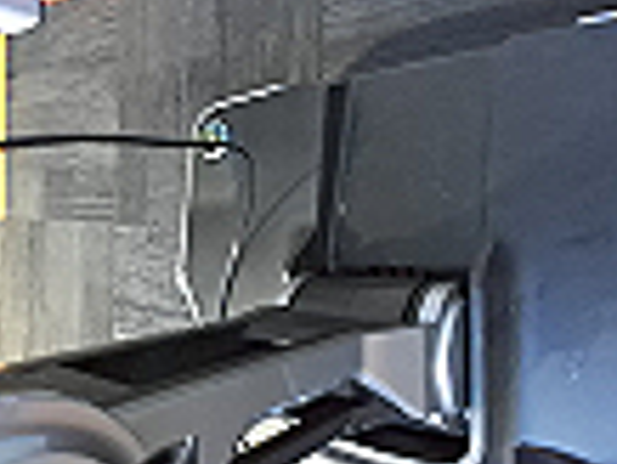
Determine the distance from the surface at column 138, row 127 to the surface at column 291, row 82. 1.6 ft.
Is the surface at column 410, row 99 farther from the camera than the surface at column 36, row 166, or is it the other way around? The surface at column 36, row 166.
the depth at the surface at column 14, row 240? 5.1 ft.
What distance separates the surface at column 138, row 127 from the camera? 4.0 ft.
